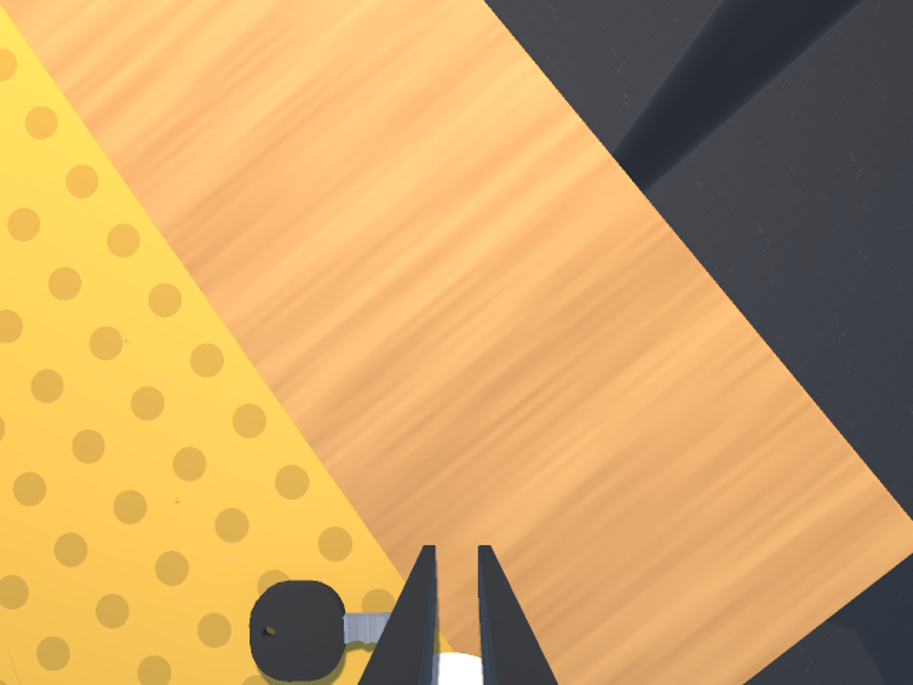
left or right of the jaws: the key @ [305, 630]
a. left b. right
a. left
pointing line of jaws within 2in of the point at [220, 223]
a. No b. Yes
a. No
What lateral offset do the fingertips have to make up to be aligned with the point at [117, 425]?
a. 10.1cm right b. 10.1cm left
b. 10.1cm left
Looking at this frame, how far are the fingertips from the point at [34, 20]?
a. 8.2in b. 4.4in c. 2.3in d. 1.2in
a. 8.2in
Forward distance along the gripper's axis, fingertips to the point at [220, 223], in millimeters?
10mm
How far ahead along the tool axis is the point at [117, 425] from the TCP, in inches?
0.3in
